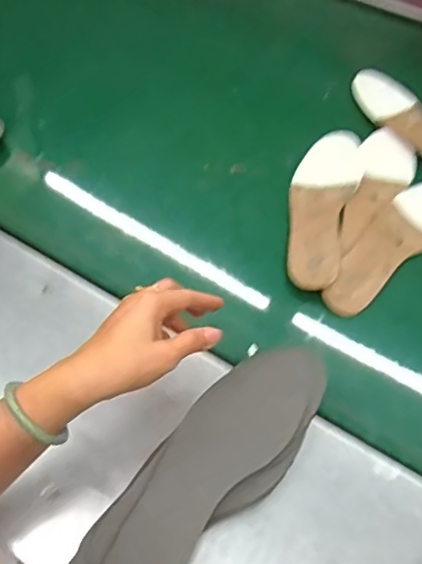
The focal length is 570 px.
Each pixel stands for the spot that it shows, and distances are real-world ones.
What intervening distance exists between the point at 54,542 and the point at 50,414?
8.23 inches

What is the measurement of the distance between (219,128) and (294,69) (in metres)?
0.18

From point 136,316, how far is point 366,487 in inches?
10.08

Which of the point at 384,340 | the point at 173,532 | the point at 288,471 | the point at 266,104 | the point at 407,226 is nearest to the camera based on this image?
the point at 173,532

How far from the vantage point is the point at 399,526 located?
48.3 cm

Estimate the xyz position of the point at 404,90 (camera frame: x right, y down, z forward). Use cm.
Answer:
(28.1, -27.8, 85.0)

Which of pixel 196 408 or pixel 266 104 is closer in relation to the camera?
pixel 196 408

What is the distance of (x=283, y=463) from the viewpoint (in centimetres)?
49.2

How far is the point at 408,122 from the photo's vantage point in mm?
799

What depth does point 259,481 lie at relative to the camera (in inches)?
18.99

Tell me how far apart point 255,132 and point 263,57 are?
0.541ft

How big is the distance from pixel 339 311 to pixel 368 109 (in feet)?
1.11

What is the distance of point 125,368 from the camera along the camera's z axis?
408 millimetres

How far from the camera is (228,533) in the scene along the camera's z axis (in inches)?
18.97

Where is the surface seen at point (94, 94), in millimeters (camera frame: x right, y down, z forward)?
(-278, -443, 1338)

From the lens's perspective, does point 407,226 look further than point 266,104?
No

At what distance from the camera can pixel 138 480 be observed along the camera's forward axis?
0.47 metres

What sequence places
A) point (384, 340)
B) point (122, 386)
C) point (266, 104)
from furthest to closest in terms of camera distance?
point (266, 104), point (384, 340), point (122, 386)

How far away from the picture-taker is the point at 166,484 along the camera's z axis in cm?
46.5

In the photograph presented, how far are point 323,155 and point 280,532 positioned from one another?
0.48 m

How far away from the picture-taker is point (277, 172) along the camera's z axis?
74.6cm

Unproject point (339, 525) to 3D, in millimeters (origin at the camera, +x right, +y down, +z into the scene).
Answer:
(108, 206, 483)
